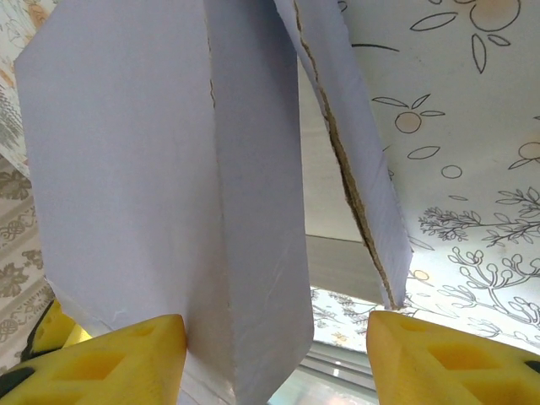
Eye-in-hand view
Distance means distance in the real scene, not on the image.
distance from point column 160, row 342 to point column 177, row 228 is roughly 2.9 cm
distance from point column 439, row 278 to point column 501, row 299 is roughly 2.4 cm
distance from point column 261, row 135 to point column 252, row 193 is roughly 1.5 cm
